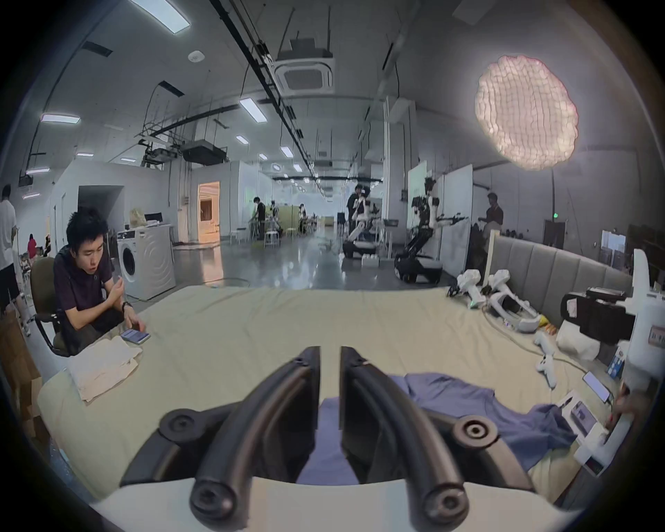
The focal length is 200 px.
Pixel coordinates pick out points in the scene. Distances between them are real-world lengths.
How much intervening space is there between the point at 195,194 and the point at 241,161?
7.000 ft

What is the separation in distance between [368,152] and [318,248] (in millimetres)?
4142

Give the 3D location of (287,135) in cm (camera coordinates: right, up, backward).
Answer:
(-160.4, 466.3, -587.1)

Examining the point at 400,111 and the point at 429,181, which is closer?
the point at 429,181

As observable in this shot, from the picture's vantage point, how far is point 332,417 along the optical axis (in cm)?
32.7

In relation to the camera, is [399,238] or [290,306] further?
[399,238]

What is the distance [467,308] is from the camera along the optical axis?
813 millimetres

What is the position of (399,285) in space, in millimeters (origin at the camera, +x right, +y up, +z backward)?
(923, -258, -2608)

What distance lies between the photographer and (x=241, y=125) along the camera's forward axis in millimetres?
5021

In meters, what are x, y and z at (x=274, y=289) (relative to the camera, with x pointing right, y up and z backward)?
(-0.322, -0.127, -1.038)

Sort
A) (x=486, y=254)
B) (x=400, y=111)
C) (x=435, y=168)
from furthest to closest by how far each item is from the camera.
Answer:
(x=435, y=168)
(x=400, y=111)
(x=486, y=254)

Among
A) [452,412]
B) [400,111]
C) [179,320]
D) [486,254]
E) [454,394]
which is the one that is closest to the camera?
[452,412]

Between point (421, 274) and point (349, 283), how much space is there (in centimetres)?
101.7

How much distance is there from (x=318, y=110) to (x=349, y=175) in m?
2.744

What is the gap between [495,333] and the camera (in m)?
0.580

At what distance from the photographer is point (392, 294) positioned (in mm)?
1010

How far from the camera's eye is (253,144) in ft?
19.875

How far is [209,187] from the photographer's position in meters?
6.001

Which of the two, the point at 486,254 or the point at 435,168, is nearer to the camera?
the point at 486,254

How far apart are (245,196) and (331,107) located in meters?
4.343

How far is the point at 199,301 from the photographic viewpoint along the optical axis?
2.649 ft

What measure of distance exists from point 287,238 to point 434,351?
6.568 m

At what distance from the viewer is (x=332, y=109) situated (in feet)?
17.259
